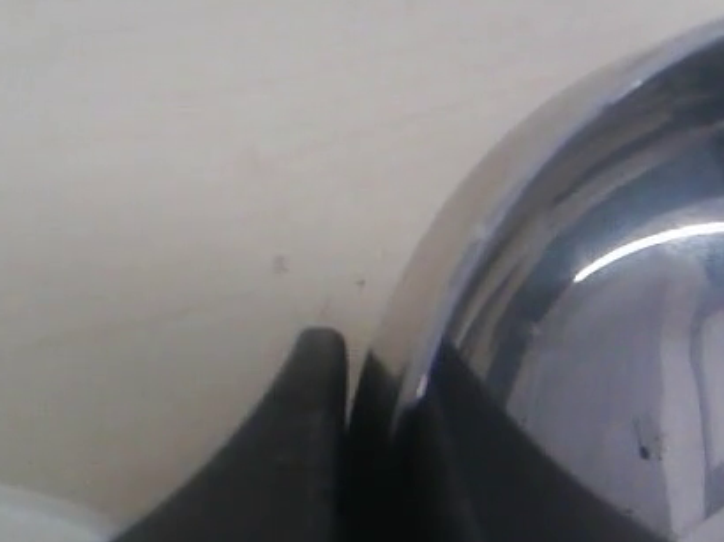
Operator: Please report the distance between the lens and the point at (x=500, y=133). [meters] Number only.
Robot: 0.194
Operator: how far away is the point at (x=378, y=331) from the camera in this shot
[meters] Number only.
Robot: 0.185
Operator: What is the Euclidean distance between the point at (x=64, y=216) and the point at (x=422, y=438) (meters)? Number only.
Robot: 0.102
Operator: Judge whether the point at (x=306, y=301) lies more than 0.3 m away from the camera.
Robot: no
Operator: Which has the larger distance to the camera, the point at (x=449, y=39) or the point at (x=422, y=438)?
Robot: point at (x=449, y=39)
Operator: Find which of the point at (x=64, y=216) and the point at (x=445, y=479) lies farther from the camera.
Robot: point at (x=64, y=216)
